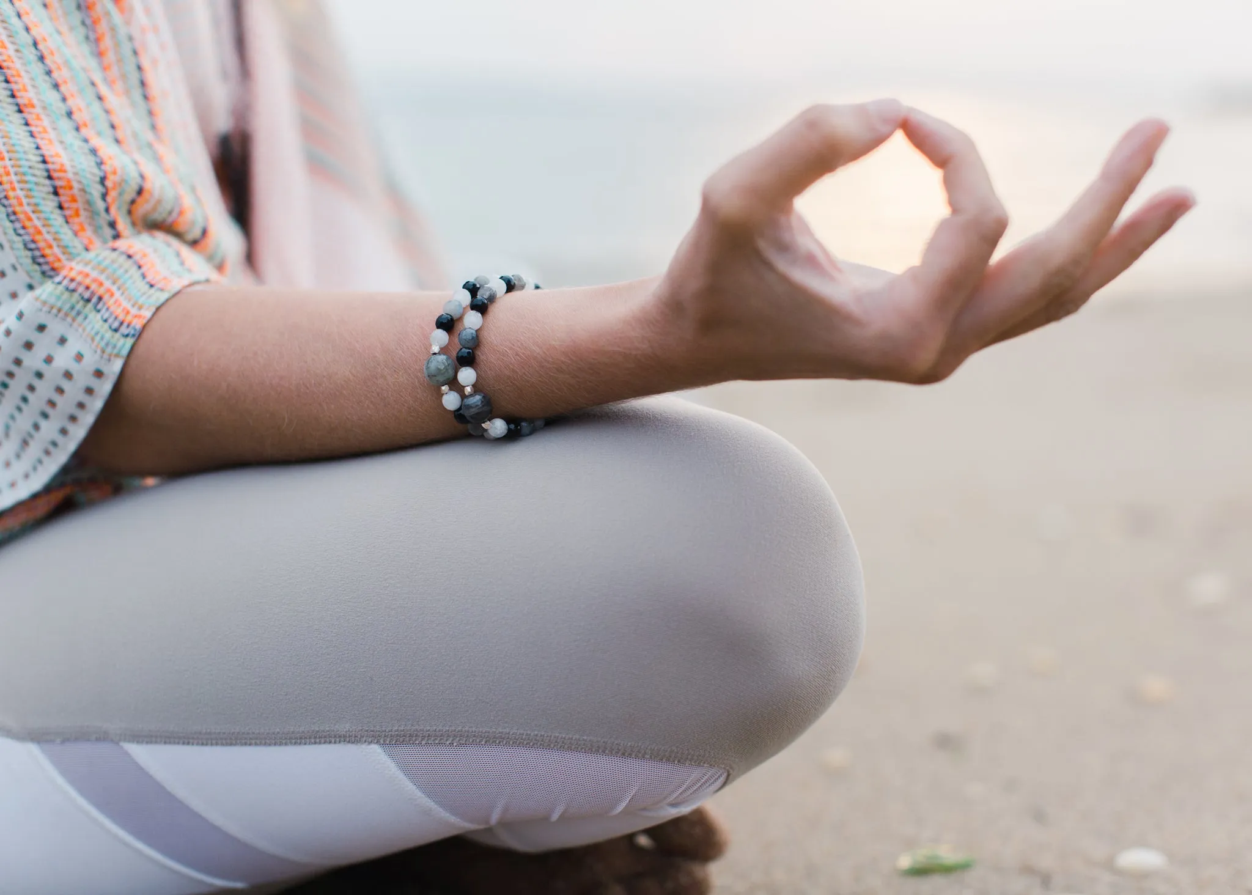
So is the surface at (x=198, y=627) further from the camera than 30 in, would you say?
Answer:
no
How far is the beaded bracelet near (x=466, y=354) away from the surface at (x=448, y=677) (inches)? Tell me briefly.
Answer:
Somewhere around 4.4 in.
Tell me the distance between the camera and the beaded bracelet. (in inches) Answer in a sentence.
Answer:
That's 22.8 in.
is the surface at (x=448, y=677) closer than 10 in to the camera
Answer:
no
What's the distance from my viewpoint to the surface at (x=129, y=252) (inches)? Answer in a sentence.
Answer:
It's roughly 25.0 in from the lens.
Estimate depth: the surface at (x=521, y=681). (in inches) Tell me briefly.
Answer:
Depth: 23.3 in.
